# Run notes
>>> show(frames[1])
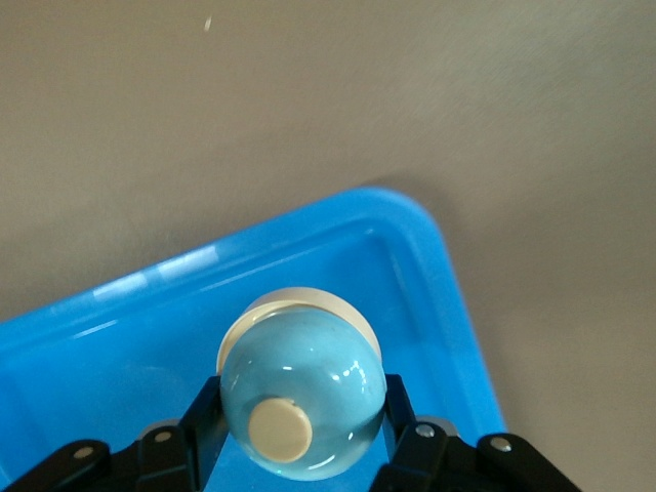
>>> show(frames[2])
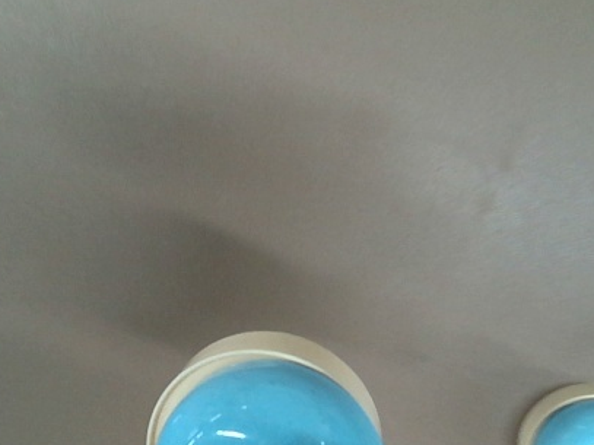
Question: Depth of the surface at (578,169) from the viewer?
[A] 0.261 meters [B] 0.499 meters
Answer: [A]

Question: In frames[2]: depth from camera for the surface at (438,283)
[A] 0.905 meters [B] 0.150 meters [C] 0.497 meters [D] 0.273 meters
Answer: [D]

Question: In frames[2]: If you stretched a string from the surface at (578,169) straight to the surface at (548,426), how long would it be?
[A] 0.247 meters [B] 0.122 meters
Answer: [B]

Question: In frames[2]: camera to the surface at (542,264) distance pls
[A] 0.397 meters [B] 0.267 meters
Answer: [B]

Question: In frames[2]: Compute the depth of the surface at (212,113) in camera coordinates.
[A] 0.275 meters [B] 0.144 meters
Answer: [A]

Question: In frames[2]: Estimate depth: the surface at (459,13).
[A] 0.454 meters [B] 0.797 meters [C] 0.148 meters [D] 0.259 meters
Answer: [D]

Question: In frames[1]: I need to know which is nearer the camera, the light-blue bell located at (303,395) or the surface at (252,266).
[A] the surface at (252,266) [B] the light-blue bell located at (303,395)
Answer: [B]

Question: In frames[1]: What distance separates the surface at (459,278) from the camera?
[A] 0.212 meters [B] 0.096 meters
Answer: [A]

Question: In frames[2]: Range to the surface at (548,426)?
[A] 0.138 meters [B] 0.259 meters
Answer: [B]

